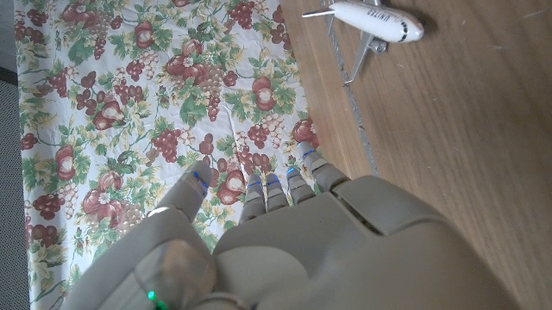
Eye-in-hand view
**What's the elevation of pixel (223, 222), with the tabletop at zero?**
Its height is 29.5 centimeters.

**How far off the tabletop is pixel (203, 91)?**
Its height is 27.7 centimeters.

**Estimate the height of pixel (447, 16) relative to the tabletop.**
Its height is 0.0 centimeters.

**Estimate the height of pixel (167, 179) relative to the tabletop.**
It's 42.0 centimeters up.

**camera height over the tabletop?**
It's 11.9 centimeters up.

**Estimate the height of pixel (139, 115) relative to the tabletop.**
It's 47.4 centimeters up.

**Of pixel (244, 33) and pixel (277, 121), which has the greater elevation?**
Pixel (244, 33) is higher.

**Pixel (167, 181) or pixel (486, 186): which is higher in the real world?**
It's pixel (167, 181).

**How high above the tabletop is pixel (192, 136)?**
It's 33.1 centimeters up.

